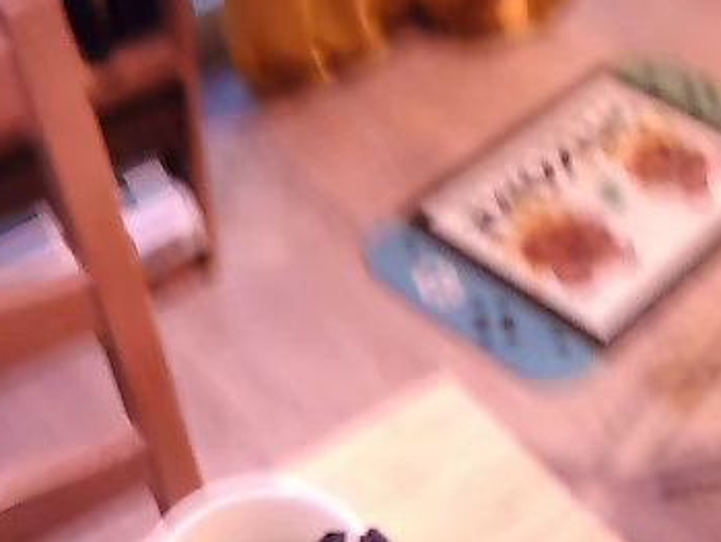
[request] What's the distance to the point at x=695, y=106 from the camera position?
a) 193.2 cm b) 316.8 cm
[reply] a
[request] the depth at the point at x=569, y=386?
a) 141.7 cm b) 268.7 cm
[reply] a
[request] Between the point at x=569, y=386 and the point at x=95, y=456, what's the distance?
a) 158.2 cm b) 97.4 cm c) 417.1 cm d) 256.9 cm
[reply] b
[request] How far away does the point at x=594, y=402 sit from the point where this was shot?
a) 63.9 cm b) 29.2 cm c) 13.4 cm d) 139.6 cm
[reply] d
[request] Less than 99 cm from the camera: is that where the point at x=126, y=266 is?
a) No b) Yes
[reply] b
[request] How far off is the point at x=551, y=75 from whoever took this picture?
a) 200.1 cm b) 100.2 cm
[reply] a
